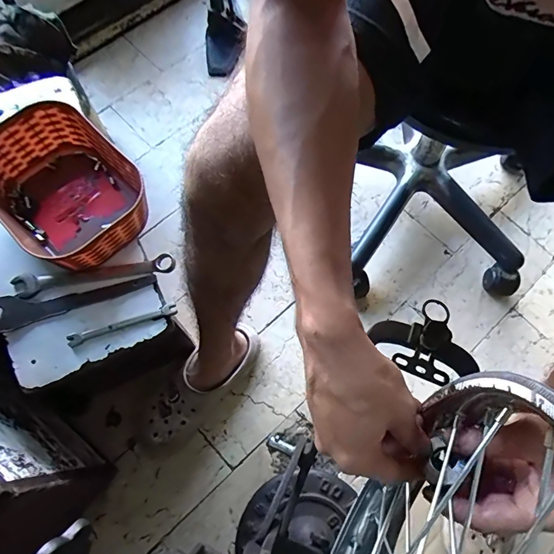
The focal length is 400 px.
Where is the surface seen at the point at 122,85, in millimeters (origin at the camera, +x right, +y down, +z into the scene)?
(-340, -418, 931)

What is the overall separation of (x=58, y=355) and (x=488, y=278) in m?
0.735

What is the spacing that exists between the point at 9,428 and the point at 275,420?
390 mm

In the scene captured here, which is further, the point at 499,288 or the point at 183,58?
the point at 183,58

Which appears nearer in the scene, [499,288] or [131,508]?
[131,508]

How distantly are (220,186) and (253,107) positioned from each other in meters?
0.063

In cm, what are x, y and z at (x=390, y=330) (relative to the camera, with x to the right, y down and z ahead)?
(12.7, 6.1, 43.6)

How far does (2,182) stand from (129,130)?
0.408 m

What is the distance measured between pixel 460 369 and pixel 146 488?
53.8 cm

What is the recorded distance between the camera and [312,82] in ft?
0.841

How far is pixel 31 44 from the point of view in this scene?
26.39 inches

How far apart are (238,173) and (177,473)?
0.556 metres

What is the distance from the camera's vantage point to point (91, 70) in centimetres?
94.3

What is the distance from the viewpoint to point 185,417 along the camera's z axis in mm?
635

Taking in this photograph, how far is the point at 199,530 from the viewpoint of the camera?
2.053ft

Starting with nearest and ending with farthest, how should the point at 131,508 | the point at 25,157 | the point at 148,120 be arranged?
1. the point at 25,157
2. the point at 131,508
3. the point at 148,120

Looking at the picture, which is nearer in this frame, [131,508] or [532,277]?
[131,508]

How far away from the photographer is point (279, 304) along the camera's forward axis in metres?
0.769

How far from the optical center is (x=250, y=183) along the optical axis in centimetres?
32.0

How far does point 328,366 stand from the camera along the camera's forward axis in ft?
0.789

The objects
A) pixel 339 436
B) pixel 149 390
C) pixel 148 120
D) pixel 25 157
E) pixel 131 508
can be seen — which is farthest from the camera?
pixel 148 120

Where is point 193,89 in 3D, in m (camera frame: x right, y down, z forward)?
(-0.188, -0.422, 0.950)

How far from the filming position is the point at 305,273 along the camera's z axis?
0.822 feet
